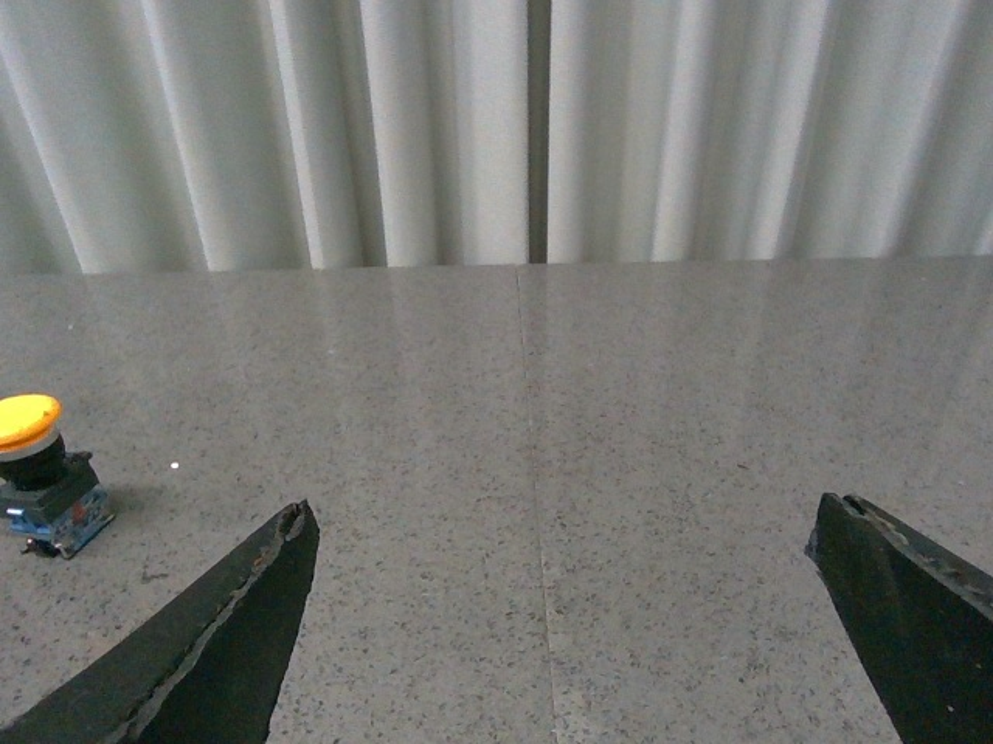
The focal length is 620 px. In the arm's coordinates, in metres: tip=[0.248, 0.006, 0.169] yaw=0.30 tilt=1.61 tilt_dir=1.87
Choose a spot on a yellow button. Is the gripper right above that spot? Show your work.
Yellow button: pixel (28, 417)
Spot straight below the gripper: below the picture
Gap right in the picture: about -0.231 m
Gap up in the picture: about 0.167 m
Picture right, in the arm's axes = (cos(yaw), sin(yaw)) = (cos(0.30), sin(0.30)) = (0.955, 0.296)
Picture up, in the arm's axes = (-sin(yaw), cos(yaw)) = (-0.296, 0.955)
Move = gap right * picture right + gap up * picture up = -0.231 * (0.955, 0.296) + 0.167 * (-0.296, 0.955) = (-0.270, 0.091) m
Target = tip + move = (0.248, 0.006) + (-0.270, 0.091) = (-0.022, 0.097) m
Distance to move = sqrt((-0.270)^2 + 0.091^2) = 0.285 m
Lined up (within 0.02 m)? 0.285 >= 0.02, so no
